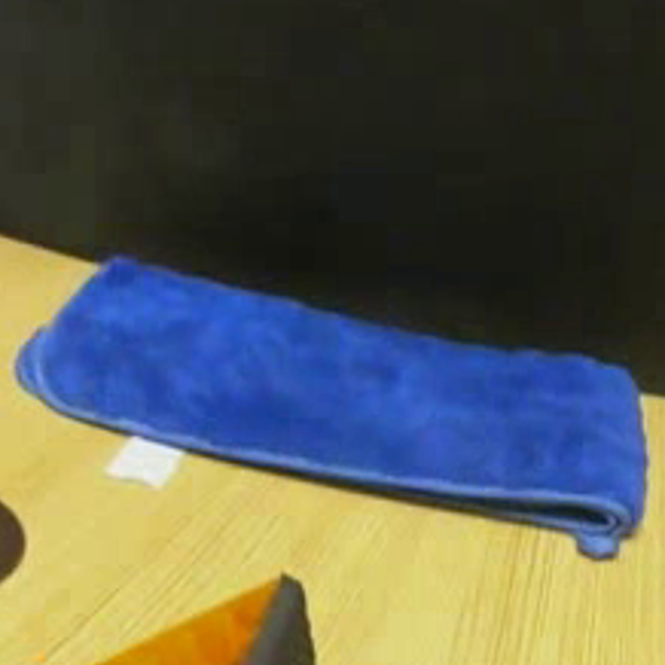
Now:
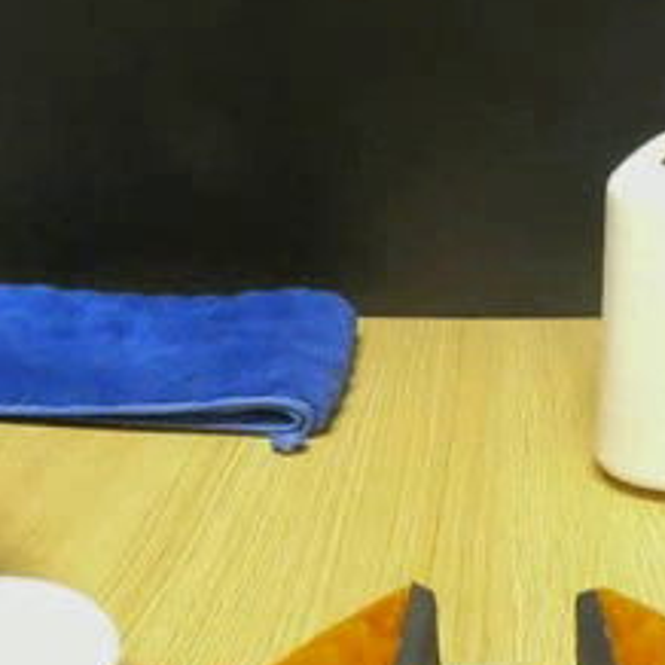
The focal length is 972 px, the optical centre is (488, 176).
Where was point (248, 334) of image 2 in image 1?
[543, 407]
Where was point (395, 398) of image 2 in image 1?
out of view
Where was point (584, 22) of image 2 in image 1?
out of view
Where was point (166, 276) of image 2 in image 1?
[434, 312]
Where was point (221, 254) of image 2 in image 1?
[505, 301]
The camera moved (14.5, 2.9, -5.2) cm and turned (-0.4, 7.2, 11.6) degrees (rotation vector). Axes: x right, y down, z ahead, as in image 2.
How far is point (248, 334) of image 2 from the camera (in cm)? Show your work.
Same point in image 1: (543, 407)
Lens distortion: too large to triangulate
Depth by eye ~ 61.2 cm
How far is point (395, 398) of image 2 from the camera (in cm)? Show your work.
Same point in image 1: out of view, so can't triangulate
Depth by eye ~ 57.4 cm
